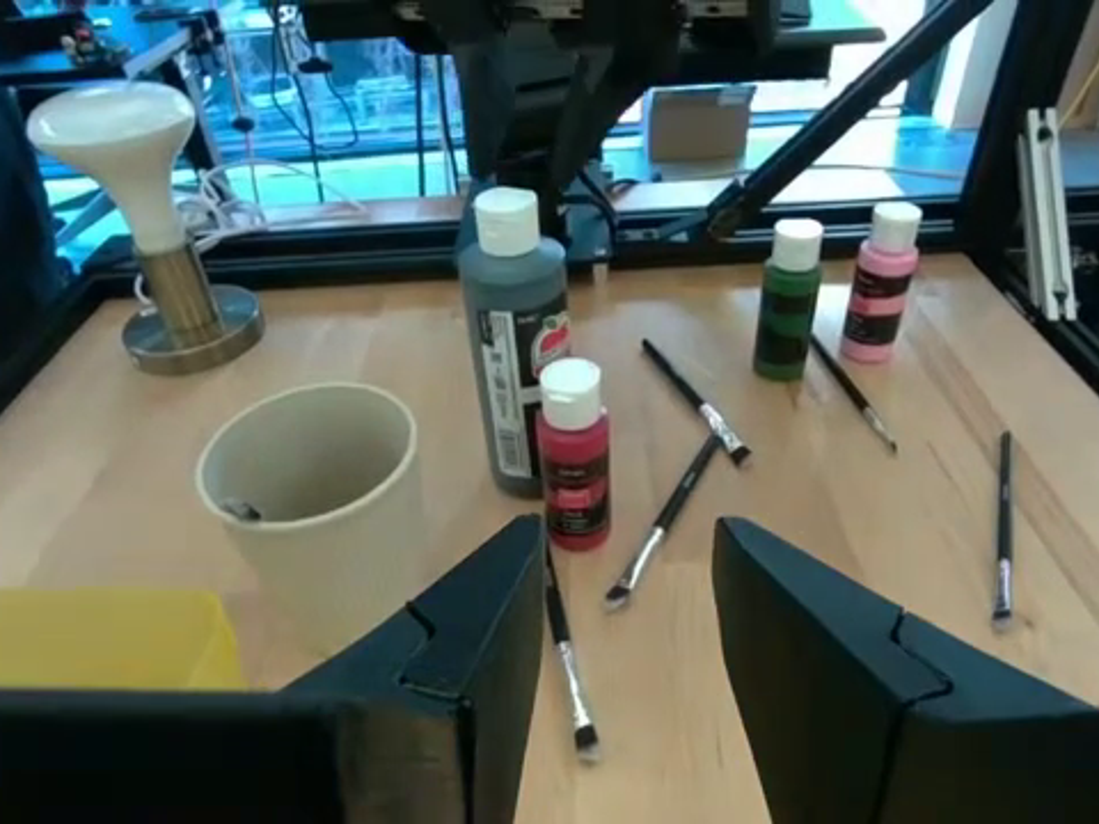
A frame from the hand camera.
Is the red-labelled bottle near x=575, y=431 skinnier than 6 centimeters?
a) Yes
b) No
Answer: a)
Suppose the fingers open to 4.8 centimeters. Is the white cap near x=575, y=376 narrow enough to slip between them?
a) Yes
b) No
Answer: a)
left or right: which way does the cup near x=310, y=458 go to reach the red-labelled bottle near x=575, y=431?
a) left
b) right
Answer: b)
The cup near x=310, y=458 stays put; if you carried the white cap near x=575, y=376 there, would you move it right or left across the image?
a) left
b) right
Answer: a)
